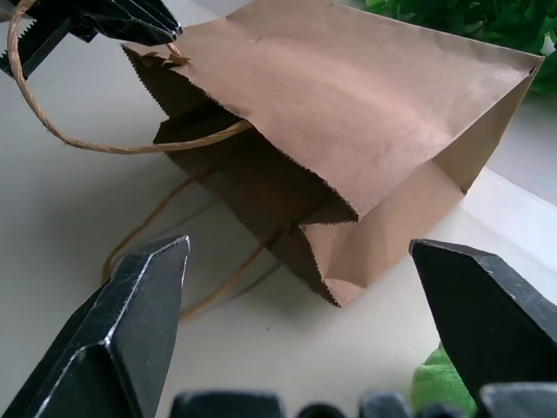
Q: Find the real distance, not the image one, between the point at (x=285, y=22) and the point at (x=522, y=329).
(a) 9.7 in
(b) 20.2 in
A: a
Q: Work out how far the point at (x=472, y=178) is from the point at (x=496, y=229).
(a) 1.5 in
(b) 12.5 in
(c) 6.2 in
(d) 3.0 in
A: a
Q: Could you estimate how far the point at (x=496, y=229) is from the camera?
(a) 8.3 in
(b) 4.2 in
A: a
Q: Give an estimate of the distance between the point at (x=390, y=83) and the point at (x=357, y=387).
(a) 6.0 in
(b) 12.2 in
(c) 2.9 in
(d) 1.4 in
A: a
Q: Give the range difference of the point at (x=472, y=178) relative to the point at (x=357, y=387).
(a) 2.7 in
(b) 4.4 in
A: a
Q: Is the point at (x=390, y=83) at less than 10 in from the camera?
(a) Yes
(b) No
A: a
Q: Can you tell me which is farther away, the point at (x=285, y=22) or the point at (x=522, y=329)?
(a) the point at (x=285, y=22)
(b) the point at (x=522, y=329)
A: a
Q: In this picture, how far from the camera is the point at (x=492, y=259)?
(a) 1.5 in
(b) 3.0 in
(c) 0.7 in
A: b
